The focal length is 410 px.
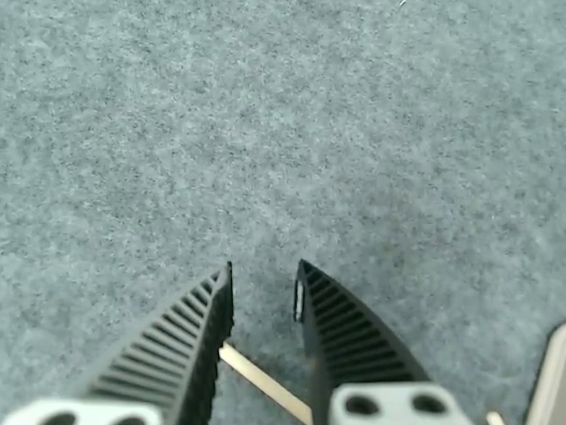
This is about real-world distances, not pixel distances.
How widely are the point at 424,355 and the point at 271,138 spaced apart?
108 millimetres

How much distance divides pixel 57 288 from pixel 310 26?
0.157 meters

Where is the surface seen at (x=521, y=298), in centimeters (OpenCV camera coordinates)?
(10.0, 3.6, 17.4)

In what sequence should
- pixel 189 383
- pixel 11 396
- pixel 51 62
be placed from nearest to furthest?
pixel 189 383 → pixel 11 396 → pixel 51 62

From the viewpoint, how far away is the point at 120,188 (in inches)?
6.51

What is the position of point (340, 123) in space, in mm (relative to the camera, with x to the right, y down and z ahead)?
(25, -39, 184)

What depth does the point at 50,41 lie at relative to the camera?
17.8 cm

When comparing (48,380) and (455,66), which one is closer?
(48,380)

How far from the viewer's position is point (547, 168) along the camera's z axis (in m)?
0.190

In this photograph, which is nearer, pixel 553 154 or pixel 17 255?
pixel 17 255

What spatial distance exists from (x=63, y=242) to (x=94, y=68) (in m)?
0.076

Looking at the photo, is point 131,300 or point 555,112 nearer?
point 131,300

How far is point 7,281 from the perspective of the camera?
0.499 feet

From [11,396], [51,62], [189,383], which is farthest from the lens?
[51,62]

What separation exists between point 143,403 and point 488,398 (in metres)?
0.141

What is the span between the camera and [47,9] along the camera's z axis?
0.596 feet

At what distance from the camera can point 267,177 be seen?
173mm

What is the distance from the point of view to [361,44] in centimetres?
19.6

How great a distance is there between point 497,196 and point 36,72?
0.205m

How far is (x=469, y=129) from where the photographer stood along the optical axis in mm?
191

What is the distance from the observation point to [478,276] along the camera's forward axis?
0.174 metres

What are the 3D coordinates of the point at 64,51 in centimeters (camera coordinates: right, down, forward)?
(-9.4, -6.9, 17.7)

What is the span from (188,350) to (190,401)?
0.011 meters
